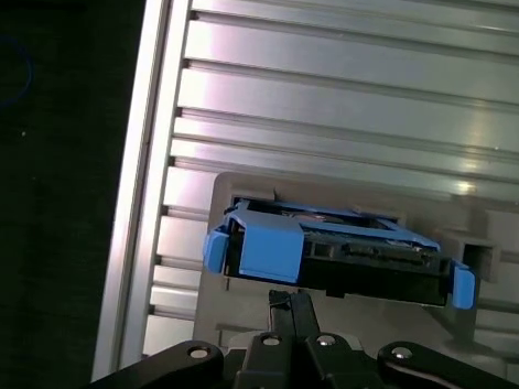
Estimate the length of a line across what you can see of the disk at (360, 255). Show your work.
Physical span ≈ 11.5 cm
Edge pixels: (208, 233), (472, 272)
Span in pixels = √((472 - 208)² + (272 - 233)²) = 267 px
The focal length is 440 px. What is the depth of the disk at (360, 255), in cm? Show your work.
Depth = focal length × physical span / span in pixels = 440 × 11.5 / 267 = 19.0 cm
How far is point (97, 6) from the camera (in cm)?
117.3
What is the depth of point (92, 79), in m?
1.163
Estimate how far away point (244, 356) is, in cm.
10.9
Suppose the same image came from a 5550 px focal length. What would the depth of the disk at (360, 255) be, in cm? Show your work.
Depth = focal length × physical span / span in pixels = 5550 × 11.5 / 267 = 239.0 cm
